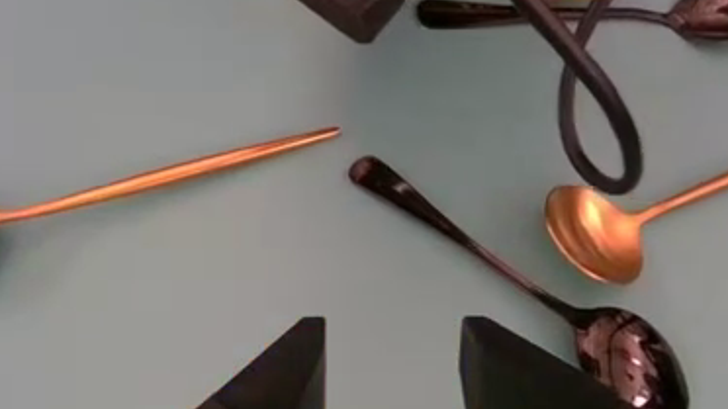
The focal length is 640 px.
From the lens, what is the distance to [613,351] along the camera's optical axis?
253mm

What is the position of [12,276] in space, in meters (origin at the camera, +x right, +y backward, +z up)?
(-0.149, -0.259, -0.031)

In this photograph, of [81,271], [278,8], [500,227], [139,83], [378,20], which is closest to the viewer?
[378,20]

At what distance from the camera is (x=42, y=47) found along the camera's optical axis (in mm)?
316

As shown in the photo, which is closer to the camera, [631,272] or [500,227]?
[631,272]

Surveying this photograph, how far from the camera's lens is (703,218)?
0.295 m

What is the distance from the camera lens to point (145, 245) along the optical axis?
0.270 m

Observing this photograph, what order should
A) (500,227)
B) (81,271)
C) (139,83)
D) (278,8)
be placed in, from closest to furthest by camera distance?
(81,271) → (500,227) → (139,83) → (278,8)

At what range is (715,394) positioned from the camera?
257 millimetres

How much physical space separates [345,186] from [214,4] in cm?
13.0

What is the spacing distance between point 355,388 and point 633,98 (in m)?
0.201

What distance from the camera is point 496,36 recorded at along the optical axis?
338mm

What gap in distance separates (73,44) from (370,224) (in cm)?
18.0

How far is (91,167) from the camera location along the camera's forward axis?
286 mm

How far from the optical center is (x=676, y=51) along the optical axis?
34.0cm

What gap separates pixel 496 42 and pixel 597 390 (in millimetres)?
281

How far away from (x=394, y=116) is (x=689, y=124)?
145 millimetres

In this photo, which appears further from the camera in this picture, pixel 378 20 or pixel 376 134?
pixel 376 134

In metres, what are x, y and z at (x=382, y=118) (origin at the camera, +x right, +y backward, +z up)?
(0.008, -0.309, 0.041)

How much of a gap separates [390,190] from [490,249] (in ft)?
0.167

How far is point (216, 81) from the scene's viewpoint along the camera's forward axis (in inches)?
12.34

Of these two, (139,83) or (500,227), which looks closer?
(500,227)

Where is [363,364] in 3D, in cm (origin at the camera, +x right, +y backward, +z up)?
(-0.1, -25.3, -6.5)
